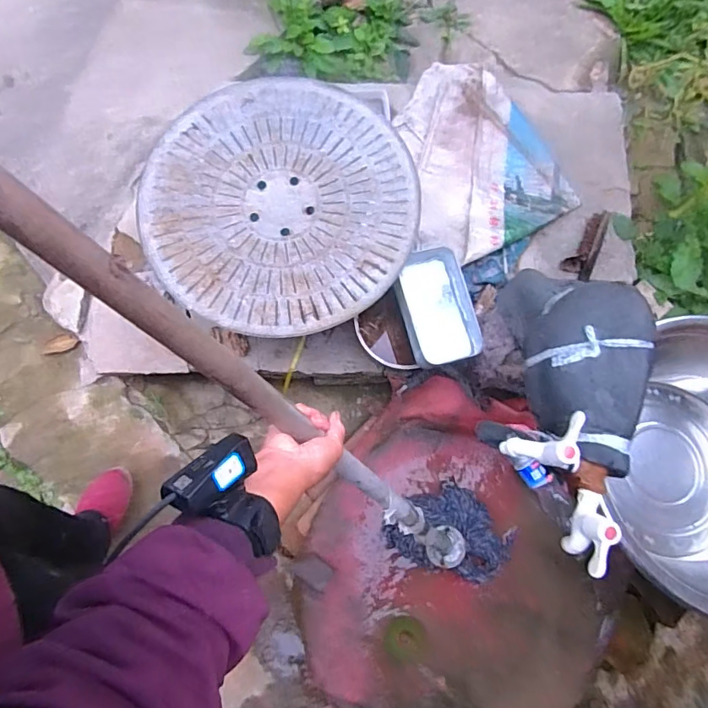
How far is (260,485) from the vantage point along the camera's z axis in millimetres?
394

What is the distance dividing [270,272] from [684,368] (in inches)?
30.38

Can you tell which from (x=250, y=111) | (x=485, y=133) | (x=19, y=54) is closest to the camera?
(x=250, y=111)

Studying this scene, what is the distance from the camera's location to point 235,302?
86.7 centimetres

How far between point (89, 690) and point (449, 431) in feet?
2.719

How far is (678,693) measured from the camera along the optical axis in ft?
3.410

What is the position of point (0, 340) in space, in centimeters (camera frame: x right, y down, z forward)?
(-82.6, -3.1, 112.5)

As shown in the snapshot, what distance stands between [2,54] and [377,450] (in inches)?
54.28

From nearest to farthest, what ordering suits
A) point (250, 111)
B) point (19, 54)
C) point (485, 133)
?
point (250, 111)
point (485, 133)
point (19, 54)

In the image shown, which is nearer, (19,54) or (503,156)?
(503,156)

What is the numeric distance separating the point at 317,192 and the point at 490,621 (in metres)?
0.870

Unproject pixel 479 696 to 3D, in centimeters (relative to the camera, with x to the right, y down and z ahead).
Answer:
(22.8, 62.2, 87.4)

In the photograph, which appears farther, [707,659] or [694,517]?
[707,659]

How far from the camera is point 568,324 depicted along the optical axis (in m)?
0.587

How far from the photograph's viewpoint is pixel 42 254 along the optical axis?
26.2 centimetres

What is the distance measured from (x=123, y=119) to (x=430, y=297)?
0.846m

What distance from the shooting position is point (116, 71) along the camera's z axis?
1180mm

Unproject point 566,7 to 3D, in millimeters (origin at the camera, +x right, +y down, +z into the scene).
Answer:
(520, -849, 1178)

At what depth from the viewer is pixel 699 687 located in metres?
1.041

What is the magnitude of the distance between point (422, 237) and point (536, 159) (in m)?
0.338

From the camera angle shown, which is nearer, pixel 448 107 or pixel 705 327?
pixel 705 327

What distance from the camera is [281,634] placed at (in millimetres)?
1000

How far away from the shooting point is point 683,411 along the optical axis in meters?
0.962
